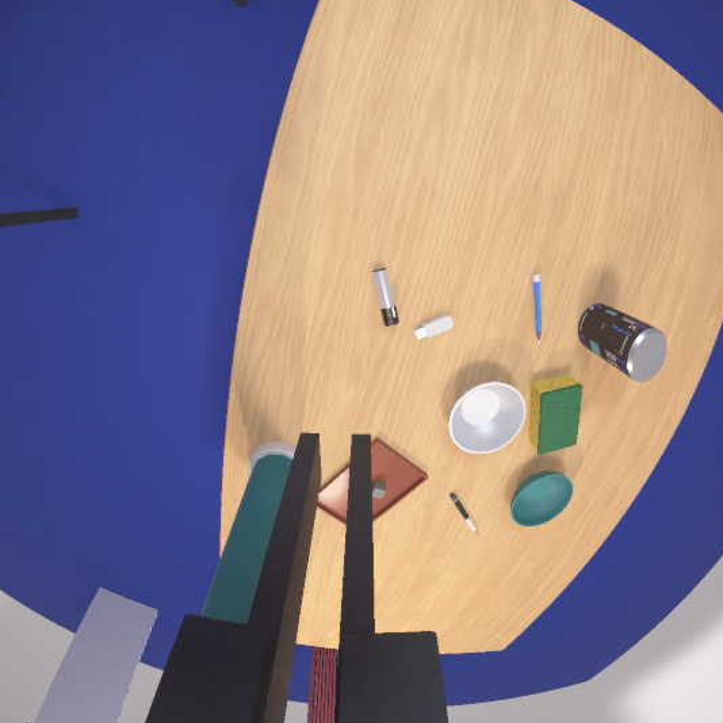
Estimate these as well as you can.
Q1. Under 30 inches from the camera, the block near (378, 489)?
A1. yes

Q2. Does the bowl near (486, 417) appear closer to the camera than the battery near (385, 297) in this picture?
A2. no

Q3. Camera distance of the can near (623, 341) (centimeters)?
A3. Looks like 35.1 centimeters.

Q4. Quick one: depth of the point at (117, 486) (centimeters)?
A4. Its depth is about 169.9 centimeters.

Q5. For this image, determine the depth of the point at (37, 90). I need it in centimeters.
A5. Estimated at 92.6 centimeters.

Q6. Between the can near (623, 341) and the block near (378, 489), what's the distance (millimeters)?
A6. I'd say 375 millimeters.

